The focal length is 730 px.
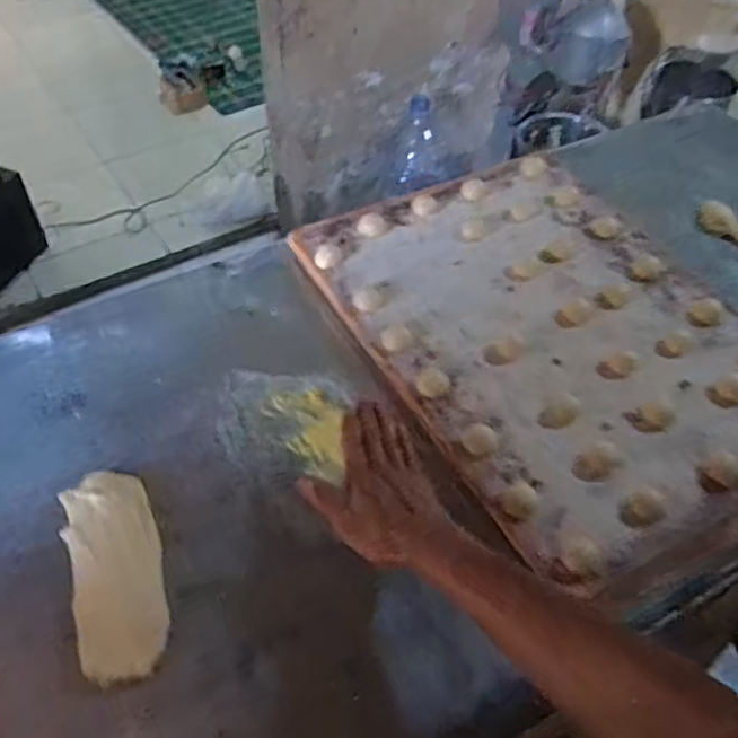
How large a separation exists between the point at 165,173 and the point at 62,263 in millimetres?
512

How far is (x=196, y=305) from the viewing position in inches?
34.86

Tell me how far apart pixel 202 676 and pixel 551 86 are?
6.651 ft

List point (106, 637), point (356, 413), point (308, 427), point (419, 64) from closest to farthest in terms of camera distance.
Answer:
point (106, 637) → point (356, 413) → point (308, 427) → point (419, 64)

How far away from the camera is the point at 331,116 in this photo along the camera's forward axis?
6.740 ft

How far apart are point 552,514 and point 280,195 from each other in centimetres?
179.9

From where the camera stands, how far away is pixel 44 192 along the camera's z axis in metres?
2.403

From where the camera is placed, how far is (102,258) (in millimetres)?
2228

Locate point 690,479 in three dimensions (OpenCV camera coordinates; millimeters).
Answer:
(316, 109, 711)

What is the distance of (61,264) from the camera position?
218.1cm

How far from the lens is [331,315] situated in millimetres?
885

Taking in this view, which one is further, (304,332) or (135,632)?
(304,332)

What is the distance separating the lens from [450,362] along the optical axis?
820 millimetres

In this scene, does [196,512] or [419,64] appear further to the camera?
[419,64]

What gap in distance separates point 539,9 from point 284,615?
6.426ft

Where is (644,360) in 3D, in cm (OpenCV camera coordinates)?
(30.5, -0.8, 80.6)

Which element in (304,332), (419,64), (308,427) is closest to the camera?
(308,427)

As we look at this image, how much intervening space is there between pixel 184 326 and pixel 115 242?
1.571 meters

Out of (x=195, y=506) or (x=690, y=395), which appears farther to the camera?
(x=690, y=395)

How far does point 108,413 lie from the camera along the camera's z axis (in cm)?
78.2

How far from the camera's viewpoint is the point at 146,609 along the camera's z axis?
2.042ft

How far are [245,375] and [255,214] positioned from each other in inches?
63.58

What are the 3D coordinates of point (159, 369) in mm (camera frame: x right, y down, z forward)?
(-236, 2, 819)
